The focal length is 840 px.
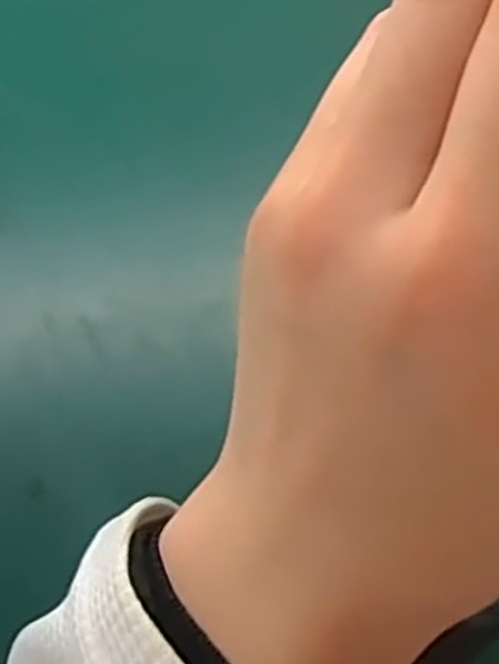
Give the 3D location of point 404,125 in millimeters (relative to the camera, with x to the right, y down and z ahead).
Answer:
(24, -32, 128)

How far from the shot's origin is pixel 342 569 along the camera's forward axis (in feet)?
0.491

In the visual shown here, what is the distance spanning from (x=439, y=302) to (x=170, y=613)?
8.0 cm

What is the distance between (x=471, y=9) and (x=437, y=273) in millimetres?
41

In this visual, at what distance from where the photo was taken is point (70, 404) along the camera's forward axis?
302 mm

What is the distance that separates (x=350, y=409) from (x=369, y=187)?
0.036 metres

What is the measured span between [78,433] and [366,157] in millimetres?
199

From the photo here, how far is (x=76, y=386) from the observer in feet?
0.998

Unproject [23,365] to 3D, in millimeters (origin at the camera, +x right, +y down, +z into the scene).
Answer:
(-82, 12, 303)

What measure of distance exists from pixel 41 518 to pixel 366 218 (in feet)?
0.669

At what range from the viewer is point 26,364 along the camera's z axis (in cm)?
30.4

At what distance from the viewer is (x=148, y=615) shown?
158 millimetres

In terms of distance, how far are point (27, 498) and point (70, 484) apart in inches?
0.59

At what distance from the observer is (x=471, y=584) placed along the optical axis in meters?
0.155

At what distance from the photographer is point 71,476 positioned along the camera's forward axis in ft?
0.974

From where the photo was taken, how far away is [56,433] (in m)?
0.299

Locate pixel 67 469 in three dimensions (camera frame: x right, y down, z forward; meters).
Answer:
(-0.063, 0.047, 0.297)

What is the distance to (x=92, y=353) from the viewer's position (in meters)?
0.307
